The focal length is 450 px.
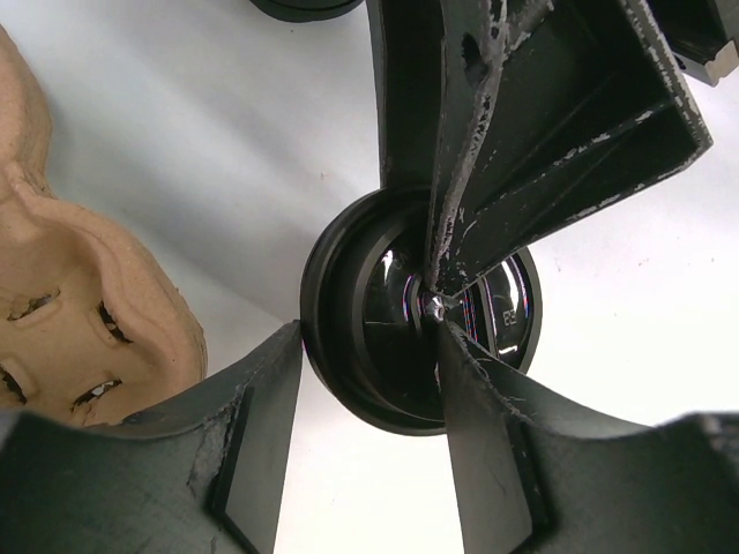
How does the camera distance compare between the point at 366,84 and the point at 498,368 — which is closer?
the point at 498,368

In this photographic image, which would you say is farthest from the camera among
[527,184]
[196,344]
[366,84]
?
[366,84]

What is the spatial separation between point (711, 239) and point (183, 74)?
0.358m

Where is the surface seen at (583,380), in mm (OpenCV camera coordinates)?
(134, 63, 285)

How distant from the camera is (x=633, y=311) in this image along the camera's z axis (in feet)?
0.976

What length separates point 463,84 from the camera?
90 millimetres

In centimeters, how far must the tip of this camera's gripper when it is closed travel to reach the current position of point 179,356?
7.2

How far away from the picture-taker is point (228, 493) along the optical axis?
73 millimetres

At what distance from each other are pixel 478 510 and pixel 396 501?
6.96 inches

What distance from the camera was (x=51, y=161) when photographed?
0.212m

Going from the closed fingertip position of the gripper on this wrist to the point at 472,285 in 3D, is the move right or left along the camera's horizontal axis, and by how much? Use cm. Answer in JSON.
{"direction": "right", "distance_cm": 3.6}

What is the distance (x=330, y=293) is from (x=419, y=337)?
0.105 ft

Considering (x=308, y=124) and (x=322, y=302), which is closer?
(x=322, y=302)

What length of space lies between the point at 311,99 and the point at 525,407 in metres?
0.214

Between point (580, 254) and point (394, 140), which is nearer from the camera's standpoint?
point (394, 140)

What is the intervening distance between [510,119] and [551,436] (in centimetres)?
7.5

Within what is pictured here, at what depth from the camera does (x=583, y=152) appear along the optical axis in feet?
0.366

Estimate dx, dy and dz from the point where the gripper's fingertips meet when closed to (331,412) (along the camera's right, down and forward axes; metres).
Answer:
(-0.021, 0.053, 0.093)

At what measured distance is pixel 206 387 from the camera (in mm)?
92

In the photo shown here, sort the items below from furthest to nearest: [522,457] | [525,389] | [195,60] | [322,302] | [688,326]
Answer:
[688,326] → [195,60] → [322,302] → [525,389] → [522,457]

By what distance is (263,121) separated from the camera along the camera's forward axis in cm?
23.8

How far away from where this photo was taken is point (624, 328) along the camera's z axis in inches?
11.61

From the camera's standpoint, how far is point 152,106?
0.736 feet

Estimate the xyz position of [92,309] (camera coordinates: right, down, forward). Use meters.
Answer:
(-0.121, 0.013, 0.193)

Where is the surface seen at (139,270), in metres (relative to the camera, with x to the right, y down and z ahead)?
(-0.084, -0.004, 0.162)

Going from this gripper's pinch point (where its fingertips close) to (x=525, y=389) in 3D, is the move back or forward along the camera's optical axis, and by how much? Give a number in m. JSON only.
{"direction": "back", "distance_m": 0.060}

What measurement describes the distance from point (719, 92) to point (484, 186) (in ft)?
1.062
